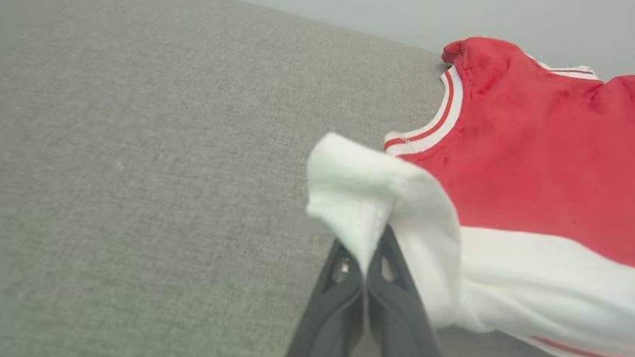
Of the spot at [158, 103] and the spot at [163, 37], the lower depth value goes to the spot at [158, 103].
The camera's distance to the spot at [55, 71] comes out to 0.255m.
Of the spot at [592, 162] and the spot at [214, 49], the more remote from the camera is the spot at [214, 49].
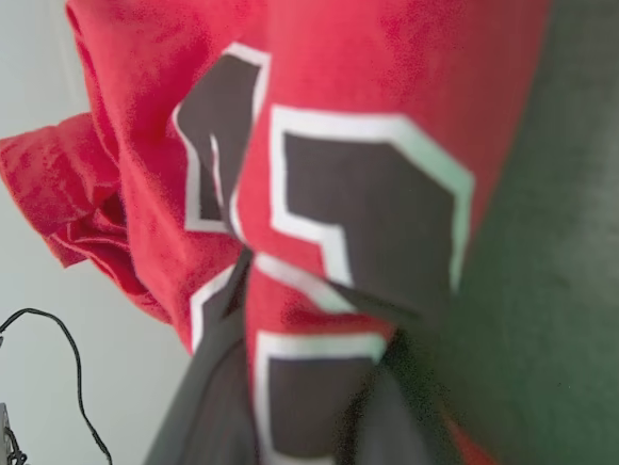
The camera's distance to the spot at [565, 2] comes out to 0.074m.
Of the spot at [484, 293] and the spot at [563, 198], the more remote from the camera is the spot at [484, 293].
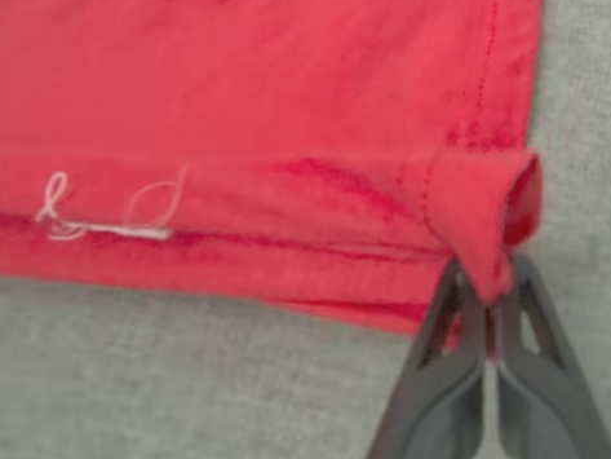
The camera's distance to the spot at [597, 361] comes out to 0.118m.
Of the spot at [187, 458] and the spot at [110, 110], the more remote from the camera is the spot at [110, 110].
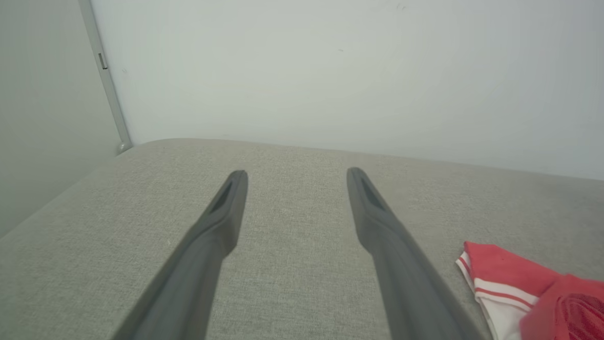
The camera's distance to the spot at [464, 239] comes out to 0.277m.
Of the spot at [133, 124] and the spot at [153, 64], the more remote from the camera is the spot at [133, 124].
